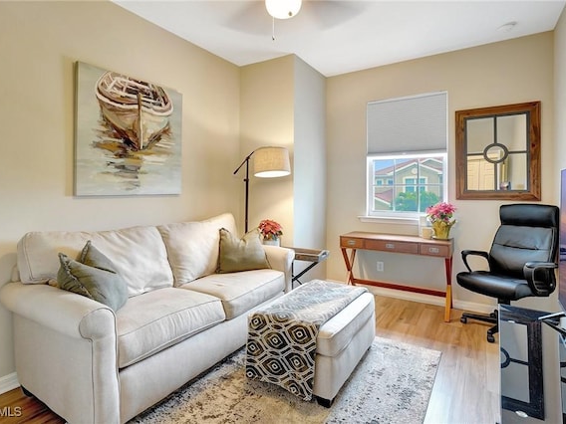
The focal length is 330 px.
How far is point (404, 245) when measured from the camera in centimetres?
343

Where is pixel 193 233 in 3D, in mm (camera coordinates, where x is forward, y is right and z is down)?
(2833, -764, 182)

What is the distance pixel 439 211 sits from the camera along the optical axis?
3.40m

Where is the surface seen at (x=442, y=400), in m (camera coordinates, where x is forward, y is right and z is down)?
(1.96, 0.92, 1.09)

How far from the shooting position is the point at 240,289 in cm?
244

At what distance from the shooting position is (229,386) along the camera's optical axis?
6.70ft

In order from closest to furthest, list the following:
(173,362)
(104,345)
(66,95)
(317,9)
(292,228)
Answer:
(104,345) → (173,362) → (66,95) → (317,9) → (292,228)

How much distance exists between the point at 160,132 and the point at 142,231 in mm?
924

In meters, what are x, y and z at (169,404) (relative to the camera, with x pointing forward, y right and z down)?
(1.86, -0.64, 1.08)

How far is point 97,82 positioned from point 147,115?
0.46 metres

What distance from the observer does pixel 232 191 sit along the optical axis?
387 cm

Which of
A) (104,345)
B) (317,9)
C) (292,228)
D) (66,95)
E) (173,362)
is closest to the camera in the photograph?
(104,345)

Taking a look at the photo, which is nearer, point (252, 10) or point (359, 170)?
point (252, 10)

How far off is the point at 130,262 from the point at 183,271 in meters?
0.45

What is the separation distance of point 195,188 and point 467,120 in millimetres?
2849

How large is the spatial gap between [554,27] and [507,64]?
0.41 meters

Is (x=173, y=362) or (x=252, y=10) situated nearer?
(x=173, y=362)

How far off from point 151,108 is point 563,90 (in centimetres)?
338

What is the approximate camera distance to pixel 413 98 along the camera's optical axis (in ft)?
12.4

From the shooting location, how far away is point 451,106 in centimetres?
355

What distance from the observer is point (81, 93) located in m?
2.31

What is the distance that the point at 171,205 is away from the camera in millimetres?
3094

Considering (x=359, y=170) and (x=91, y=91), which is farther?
(x=359, y=170)
